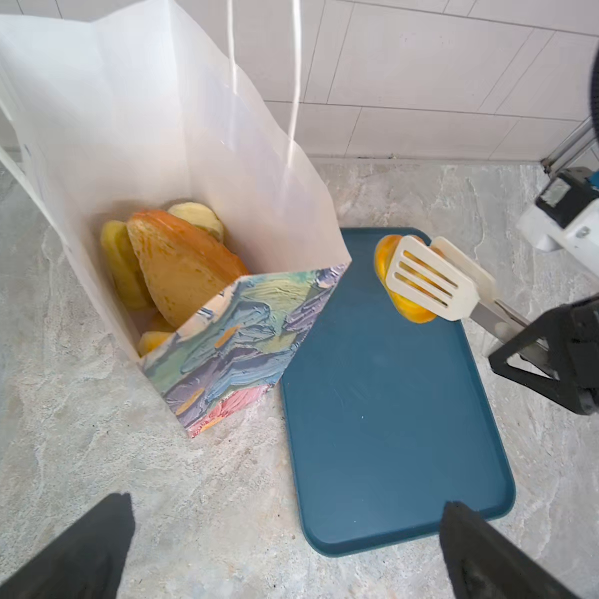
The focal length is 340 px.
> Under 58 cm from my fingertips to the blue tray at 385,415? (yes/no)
Yes.
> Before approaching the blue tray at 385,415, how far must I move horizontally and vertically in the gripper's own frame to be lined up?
Right by 12.5 cm, then down by 19.9 cm.
